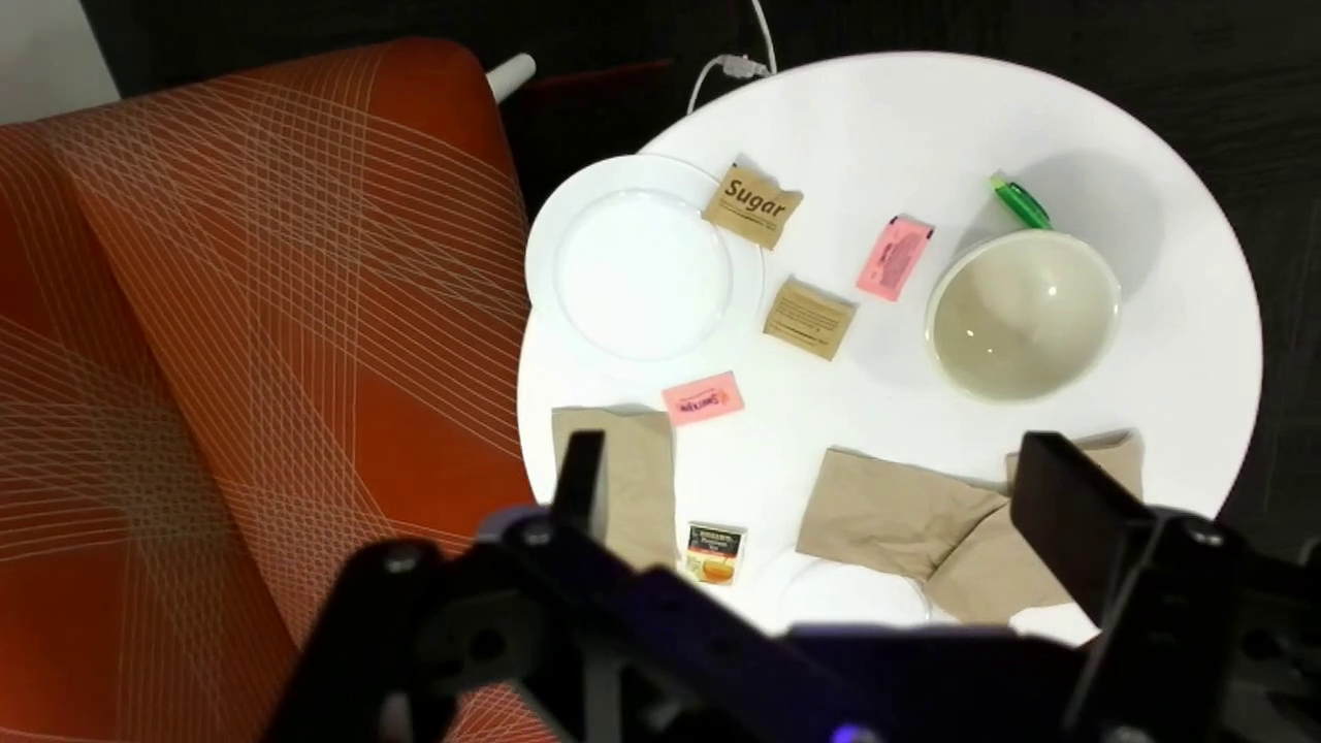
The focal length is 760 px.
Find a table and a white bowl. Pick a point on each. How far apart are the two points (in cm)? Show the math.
Table: pixel (877, 133), depth ≈ 53.8 cm
White bowl: pixel (1023, 320), depth ≈ 58.8 cm
Gap across the image ≈ 18.1 cm
Depth gap = 58.8 - 53.8 = 5.0 cm
Distance = sqrt(gap across the image^2 + depth gap^2) = sqrt(18.1^2 + 5.0^2) = 18.8 cm
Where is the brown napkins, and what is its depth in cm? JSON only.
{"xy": [899, 510], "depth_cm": 67.2}
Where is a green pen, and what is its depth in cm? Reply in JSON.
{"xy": [1023, 202], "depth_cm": 54.8}
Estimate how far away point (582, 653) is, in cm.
9.7
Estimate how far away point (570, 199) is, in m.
0.553
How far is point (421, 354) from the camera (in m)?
0.900
